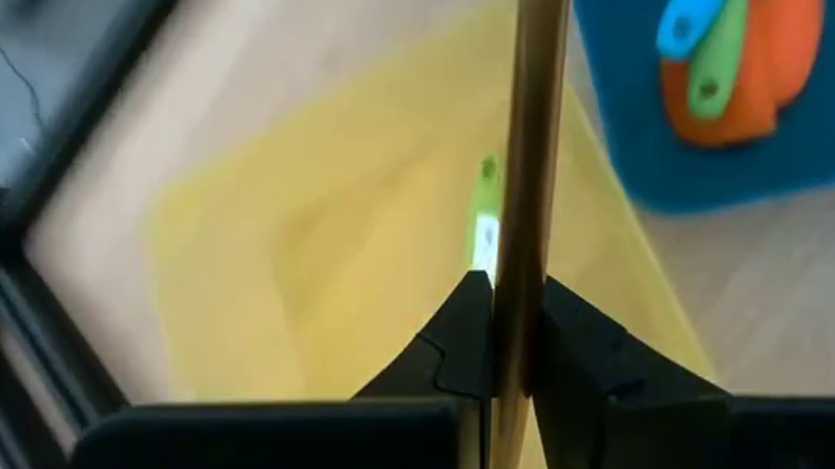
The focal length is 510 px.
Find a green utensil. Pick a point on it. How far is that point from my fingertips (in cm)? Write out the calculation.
Where the fingertips would meet: at (498, 288), depth: about 11.0 cm
Green utensil: at (714, 68), depth: about 18.3 cm
Ahead = object depth - fingertip depth = 18.3 - 11.0 = 7.3 cm
Right of the fingertips: about 8.5 cm
Down from the fingertips: about -6.7 cm
Straight-line distance = sqrt(ahead^2 + right^2 + down^2) = sqrt(7.3^2 + 8.5^2 + (-6.7)^2) = 13.1 cm
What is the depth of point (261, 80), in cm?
28.5
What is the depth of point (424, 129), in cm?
24.8
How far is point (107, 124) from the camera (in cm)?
32.1
